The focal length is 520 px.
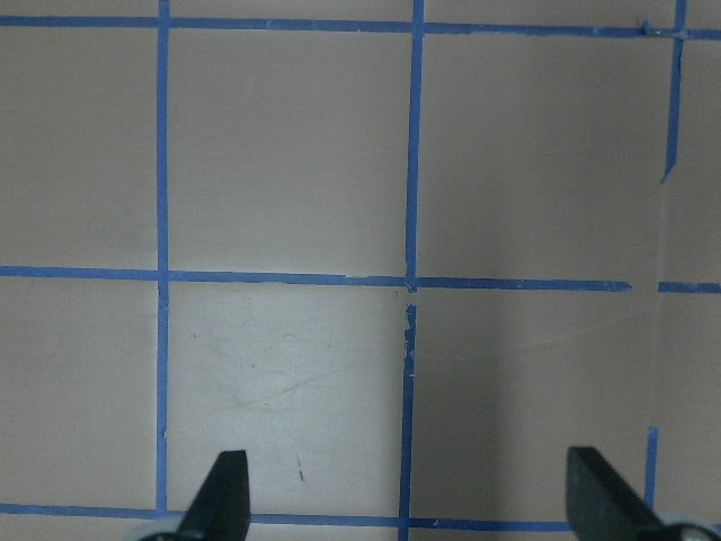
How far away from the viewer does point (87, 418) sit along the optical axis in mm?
514

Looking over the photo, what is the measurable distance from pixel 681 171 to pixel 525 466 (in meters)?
0.318

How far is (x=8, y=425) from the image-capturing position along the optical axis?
1.691 ft

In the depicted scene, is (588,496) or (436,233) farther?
(436,233)

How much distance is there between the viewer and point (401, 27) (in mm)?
489

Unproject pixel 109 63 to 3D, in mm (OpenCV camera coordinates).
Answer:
(-240, -198, 493)

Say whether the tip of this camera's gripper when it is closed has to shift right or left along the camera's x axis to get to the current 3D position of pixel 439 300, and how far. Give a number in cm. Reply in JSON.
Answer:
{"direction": "right", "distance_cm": 6.1}

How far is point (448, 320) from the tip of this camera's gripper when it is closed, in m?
0.351

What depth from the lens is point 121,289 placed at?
0.506 m

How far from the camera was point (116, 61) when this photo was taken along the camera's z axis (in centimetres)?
49.3

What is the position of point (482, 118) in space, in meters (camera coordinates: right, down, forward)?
(0.112, -0.145, 0.493)

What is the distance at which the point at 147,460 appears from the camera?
1.695ft

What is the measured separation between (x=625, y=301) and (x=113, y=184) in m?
0.504

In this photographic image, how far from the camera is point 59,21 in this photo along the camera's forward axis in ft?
1.612

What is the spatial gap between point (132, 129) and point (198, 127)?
0.064 m

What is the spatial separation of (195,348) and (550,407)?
35.0cm

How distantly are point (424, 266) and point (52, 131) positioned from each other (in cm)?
37.8

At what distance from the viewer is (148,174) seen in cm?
49.9

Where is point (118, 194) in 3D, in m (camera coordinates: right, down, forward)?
(-0.235, -0.075, 0.501)

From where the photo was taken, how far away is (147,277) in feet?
1.657

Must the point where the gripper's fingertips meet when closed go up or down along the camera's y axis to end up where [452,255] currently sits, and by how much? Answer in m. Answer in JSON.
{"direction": "up", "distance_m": 0.074}

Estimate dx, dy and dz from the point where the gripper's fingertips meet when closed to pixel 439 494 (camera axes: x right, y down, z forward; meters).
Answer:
(0.063, 0.161, 0.355)

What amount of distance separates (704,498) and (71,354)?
638 millimetres

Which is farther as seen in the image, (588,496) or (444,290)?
(444,290)

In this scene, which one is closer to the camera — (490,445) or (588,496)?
(588,496)
